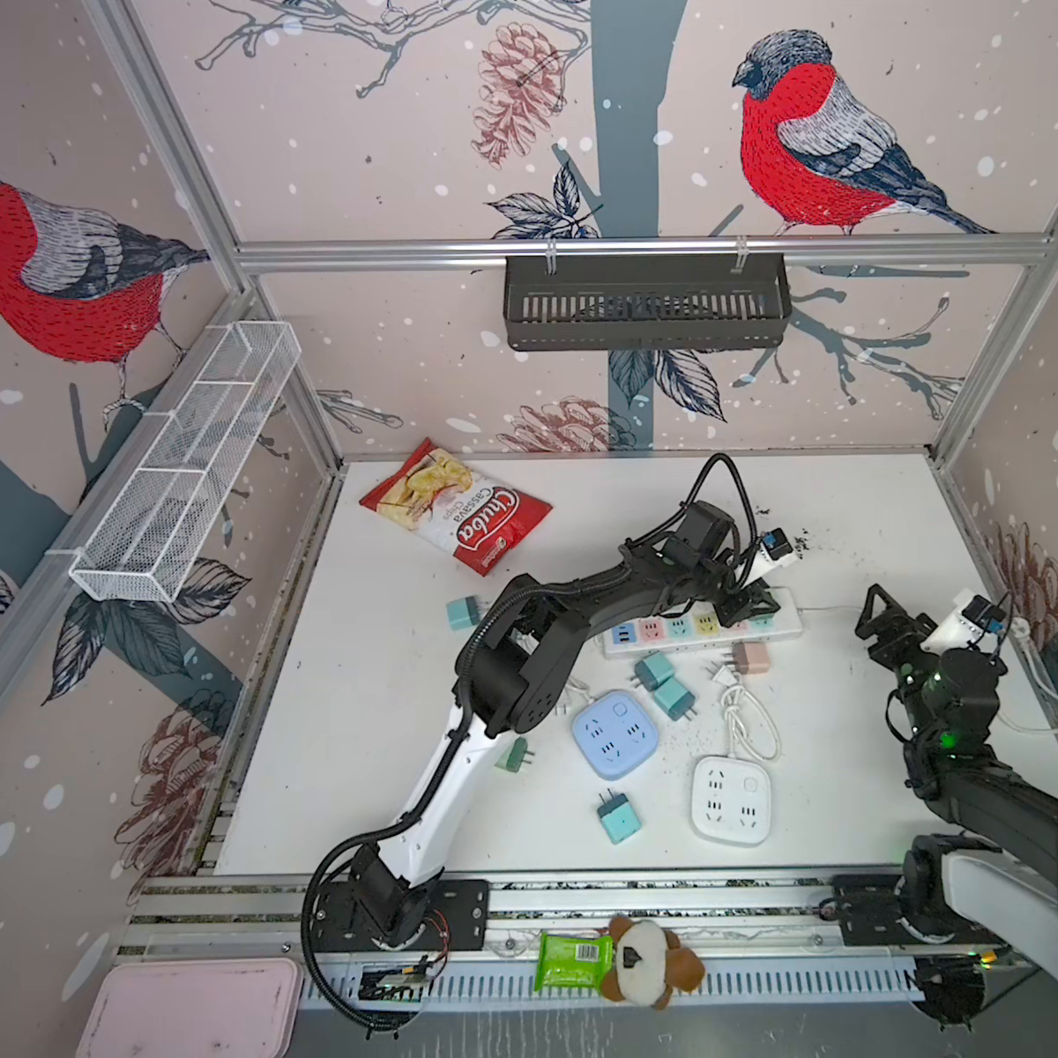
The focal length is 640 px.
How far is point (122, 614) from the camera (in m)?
0.76
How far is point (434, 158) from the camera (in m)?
0.87
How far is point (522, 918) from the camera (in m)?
0.76
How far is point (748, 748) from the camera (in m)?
0.86
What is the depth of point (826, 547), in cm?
109.3
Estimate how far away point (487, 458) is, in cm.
125.9
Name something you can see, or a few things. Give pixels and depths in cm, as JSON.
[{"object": "blue square socket cube", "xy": [617, 737], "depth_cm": 85.6}, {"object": "pink tray", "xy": [146, 1007], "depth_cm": 67.2}, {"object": "teal plug adapter front", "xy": [619, 819], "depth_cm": 80.1}, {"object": "green wet wipes pack", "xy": [566, 961], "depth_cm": 70.9}, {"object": "white wire mesh shelf", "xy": [133, 556], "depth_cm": 70.4}, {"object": "brown plush dog toy", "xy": [650, 963], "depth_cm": 68.9}]
